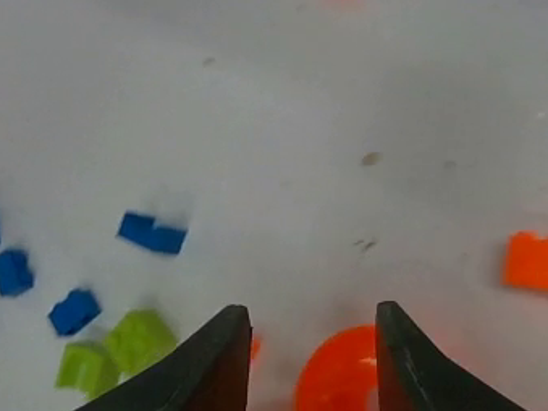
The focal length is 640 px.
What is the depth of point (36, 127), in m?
0.25
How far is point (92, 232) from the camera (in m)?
0.23
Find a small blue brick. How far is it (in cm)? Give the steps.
Location: (13, 274)
Endpoints: (6, 250), (19, 293)
Size in pixels = √((19 - 6)² + (293 - 250)²) = 45 px
Physical size ≈ 1.7 cm
Distance from the camera = focal length · physical size / size in pixels = 640 · 1.7 / 45 = 24.2 cm
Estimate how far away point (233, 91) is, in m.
0.22
